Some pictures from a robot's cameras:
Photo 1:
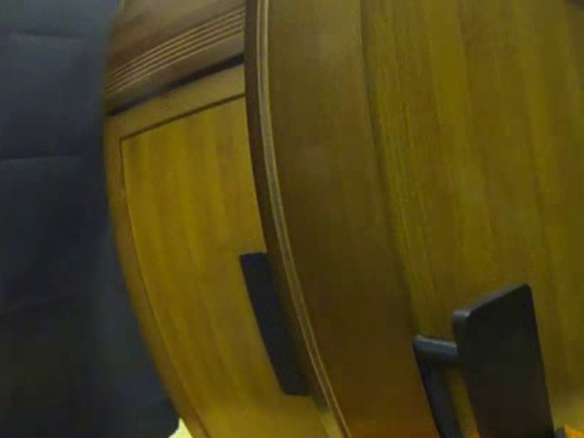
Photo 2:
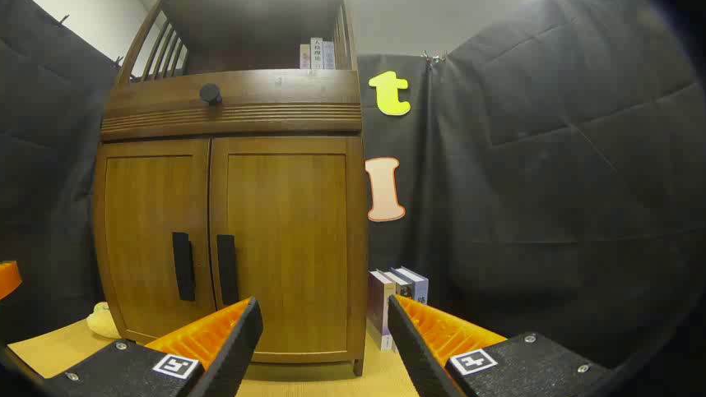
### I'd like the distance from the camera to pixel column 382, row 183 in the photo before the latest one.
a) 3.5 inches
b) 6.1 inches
b

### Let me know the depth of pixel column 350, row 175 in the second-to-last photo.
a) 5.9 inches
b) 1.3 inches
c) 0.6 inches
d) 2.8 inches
a

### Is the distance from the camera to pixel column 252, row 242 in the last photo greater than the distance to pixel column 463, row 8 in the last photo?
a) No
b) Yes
a

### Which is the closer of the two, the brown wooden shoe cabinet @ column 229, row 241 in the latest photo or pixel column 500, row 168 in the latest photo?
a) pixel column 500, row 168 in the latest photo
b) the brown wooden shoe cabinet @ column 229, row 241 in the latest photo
b

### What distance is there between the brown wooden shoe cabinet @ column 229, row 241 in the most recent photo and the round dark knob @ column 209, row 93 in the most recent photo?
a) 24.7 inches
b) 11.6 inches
b

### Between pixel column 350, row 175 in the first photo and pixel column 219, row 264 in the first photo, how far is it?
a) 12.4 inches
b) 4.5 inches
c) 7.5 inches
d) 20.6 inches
a

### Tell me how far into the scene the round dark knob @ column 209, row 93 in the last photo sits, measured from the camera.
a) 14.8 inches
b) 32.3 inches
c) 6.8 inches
a

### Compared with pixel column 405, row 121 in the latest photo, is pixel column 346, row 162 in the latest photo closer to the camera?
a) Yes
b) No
a

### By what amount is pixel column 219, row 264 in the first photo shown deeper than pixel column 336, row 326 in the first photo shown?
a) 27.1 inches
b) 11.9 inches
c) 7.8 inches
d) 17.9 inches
b

